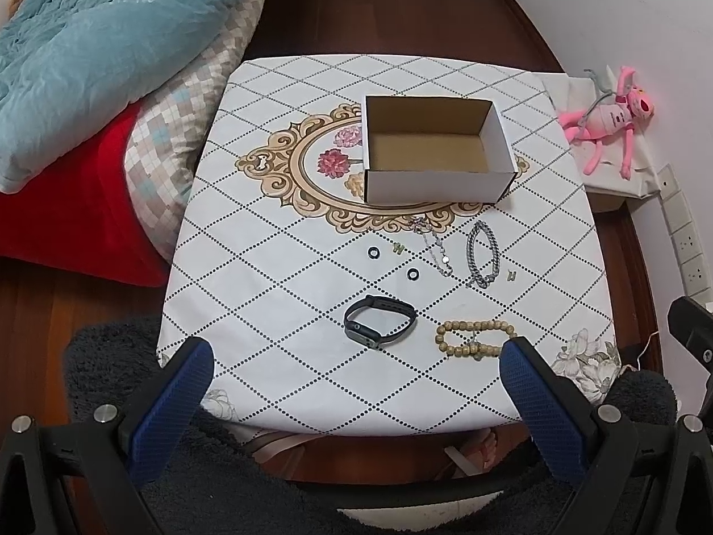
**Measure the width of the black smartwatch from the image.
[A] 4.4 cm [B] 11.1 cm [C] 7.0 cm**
C

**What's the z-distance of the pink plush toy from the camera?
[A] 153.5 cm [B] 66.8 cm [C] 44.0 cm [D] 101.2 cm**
B

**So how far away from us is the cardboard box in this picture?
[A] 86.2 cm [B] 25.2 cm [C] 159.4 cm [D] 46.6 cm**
D

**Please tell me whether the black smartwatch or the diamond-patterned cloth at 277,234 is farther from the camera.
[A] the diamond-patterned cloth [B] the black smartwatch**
A

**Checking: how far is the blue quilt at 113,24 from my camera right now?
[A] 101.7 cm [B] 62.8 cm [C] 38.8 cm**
C

